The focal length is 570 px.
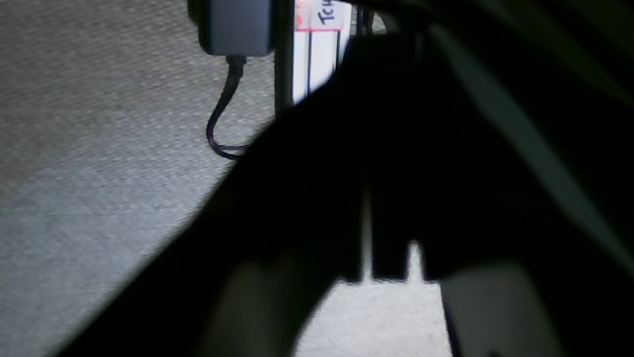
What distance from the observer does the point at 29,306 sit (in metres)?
0.900

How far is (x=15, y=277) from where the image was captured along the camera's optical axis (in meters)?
0.858

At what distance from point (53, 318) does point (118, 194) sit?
0.270 m

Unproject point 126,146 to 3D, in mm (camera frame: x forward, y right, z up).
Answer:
(735, -230, 41)

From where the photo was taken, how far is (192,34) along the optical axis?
648mm

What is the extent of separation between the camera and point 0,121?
0.693m

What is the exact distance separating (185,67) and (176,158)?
0.440ft

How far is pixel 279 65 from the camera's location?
62.8 centimetres

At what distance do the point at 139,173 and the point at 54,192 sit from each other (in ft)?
0.344

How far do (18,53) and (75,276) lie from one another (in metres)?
0.357

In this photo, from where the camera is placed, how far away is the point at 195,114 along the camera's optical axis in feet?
2.352

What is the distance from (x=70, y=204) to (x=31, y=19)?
0.259 meters

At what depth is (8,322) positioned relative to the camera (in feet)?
3.000

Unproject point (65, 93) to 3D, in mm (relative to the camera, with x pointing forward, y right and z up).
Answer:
(678, -280, 98)

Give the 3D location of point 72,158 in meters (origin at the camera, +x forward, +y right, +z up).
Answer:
(0.738, -0.293, 0.027)

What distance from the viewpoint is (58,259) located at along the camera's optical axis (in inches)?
33.29

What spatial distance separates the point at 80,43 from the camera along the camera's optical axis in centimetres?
64.0
